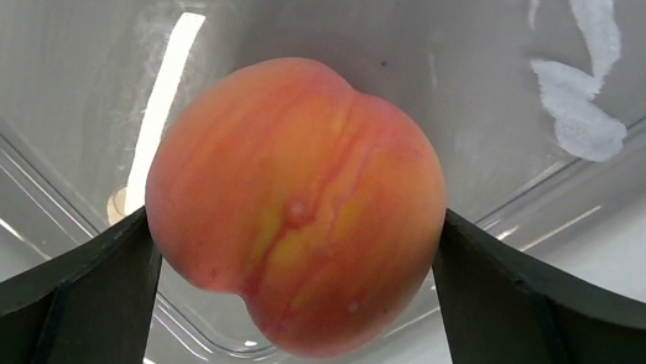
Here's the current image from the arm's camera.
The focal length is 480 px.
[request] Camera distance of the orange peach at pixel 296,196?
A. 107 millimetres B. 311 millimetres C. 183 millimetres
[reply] A
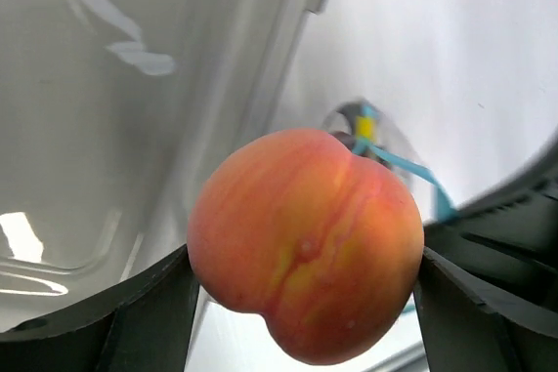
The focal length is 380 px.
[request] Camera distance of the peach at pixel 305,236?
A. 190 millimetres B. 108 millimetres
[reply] B
